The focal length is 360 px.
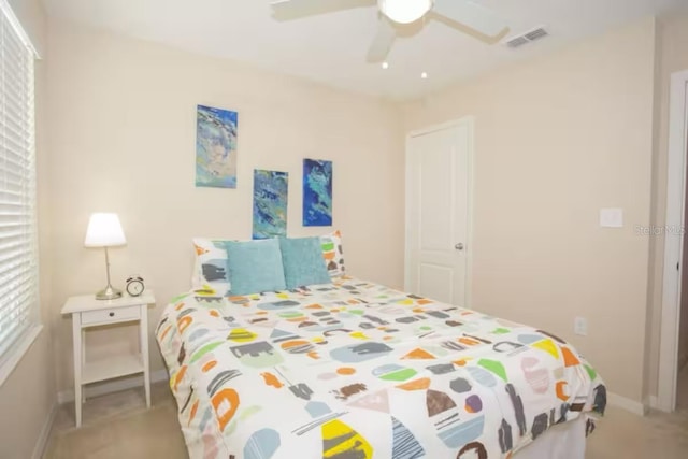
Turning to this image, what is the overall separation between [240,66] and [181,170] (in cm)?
96

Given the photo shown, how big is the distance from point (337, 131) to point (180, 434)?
8.59ft

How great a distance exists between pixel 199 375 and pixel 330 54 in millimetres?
2329

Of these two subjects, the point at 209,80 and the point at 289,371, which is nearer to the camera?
the point at 289,371

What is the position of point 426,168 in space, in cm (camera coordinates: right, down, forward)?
(81, -60, 355)

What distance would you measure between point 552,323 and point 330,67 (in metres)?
2.59

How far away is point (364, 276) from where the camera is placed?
3605 millimetres

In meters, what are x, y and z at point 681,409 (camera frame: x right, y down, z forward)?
(2.09, 1.11, 2.23)

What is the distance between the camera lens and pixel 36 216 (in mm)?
1910

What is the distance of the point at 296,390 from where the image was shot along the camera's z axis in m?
1.09

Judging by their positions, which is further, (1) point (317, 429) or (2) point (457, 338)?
(2) point (457, 338)

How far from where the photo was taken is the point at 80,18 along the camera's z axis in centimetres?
223

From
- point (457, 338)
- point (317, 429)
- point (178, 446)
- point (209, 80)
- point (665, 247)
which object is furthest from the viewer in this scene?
point (209, 80)

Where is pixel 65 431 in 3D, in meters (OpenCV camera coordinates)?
(-1.53, 1.11, 1.97)

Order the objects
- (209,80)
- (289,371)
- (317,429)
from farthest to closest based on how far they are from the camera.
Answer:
(209,80)
(289,371)
(317,429)

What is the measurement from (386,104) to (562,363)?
293 centimetres

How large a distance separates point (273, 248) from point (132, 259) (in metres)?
0.96

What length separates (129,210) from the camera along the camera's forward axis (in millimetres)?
2457

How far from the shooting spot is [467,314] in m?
1.91

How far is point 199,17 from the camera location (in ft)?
7.22

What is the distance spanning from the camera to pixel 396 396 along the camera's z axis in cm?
106

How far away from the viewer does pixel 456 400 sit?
3.65 ft

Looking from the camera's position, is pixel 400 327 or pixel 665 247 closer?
pixel 400 327
